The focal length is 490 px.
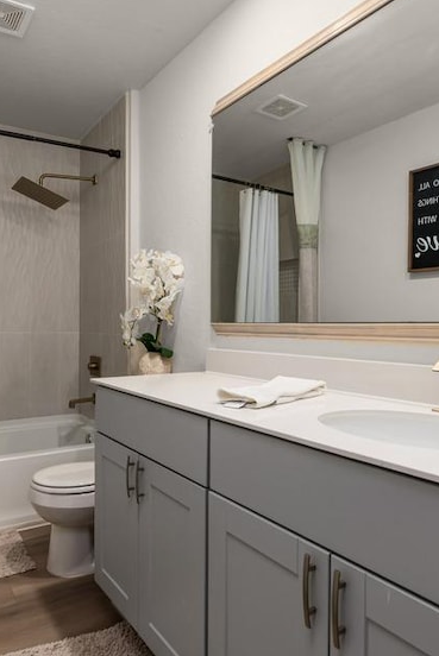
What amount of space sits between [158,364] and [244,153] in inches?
36.6

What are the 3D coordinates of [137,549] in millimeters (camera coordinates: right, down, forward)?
(-252, 670, 1467)

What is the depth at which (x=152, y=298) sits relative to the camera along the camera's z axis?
2.16 meters

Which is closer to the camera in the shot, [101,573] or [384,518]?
[384,518]

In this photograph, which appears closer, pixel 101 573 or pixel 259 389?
pixel 259 389

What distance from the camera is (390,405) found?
1287 millimetres

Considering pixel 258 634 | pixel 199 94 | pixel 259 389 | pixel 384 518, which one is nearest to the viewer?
pixel 384 518

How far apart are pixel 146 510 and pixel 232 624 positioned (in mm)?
446

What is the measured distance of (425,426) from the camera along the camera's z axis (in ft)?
3.84

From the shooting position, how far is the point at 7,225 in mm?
3213

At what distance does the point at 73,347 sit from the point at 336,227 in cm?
243

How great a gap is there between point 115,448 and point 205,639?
0.65m

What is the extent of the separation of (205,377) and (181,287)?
517 millimetres

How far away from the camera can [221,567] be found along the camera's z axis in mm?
1108

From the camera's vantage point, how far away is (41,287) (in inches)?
131

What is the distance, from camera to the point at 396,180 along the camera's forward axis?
4.52 ft

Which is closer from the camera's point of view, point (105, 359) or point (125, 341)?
point (125, 341)

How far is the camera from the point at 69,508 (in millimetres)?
1946

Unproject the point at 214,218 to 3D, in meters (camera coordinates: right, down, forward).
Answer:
(-0.03, -0.45, 2.04)

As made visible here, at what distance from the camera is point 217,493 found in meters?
1.14

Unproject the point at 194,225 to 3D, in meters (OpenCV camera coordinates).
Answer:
(-0.12, -0.45, 2.18)

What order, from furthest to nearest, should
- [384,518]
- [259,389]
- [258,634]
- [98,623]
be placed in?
[98,623] > [259,389] > [258,634] > [384,518]

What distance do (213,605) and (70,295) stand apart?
269 centimetres
